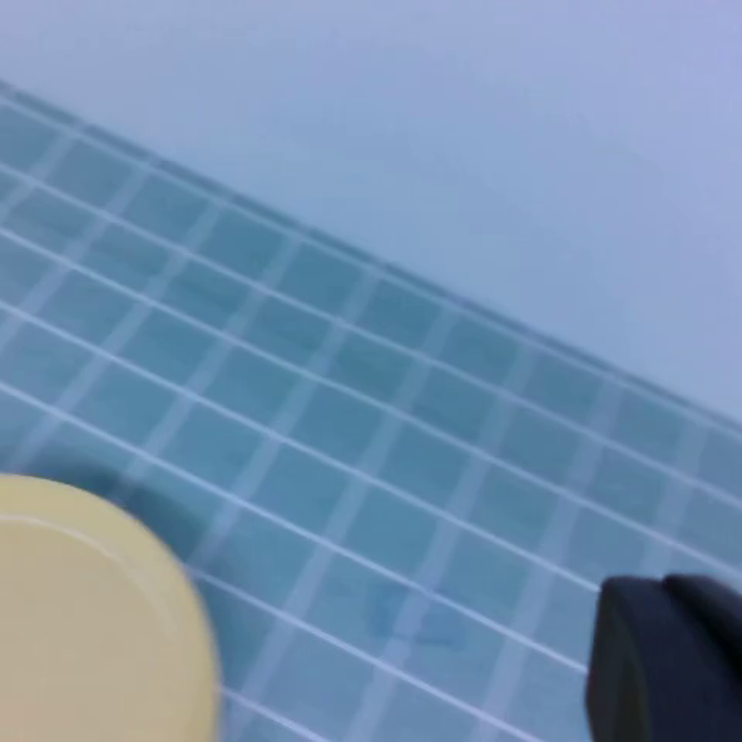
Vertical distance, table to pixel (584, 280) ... 5 cm
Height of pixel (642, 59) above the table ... 17 cm
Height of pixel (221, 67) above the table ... 8 cm
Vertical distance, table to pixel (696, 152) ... 14 cm
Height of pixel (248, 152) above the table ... 3 cm
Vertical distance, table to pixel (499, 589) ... 0 cm
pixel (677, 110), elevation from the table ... 16 cm
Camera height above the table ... 40 cm
